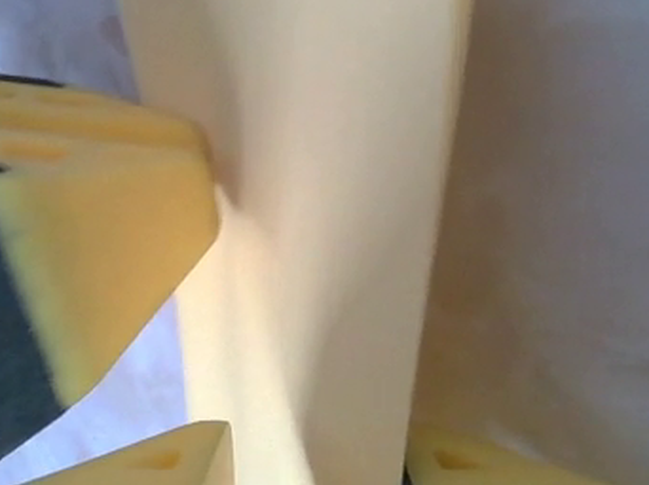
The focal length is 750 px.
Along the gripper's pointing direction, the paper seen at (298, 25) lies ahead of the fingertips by 0.041 metres.
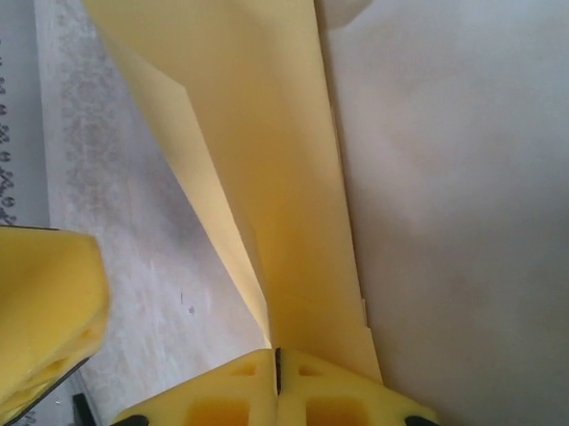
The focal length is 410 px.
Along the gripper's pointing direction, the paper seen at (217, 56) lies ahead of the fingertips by 0.026 metres.
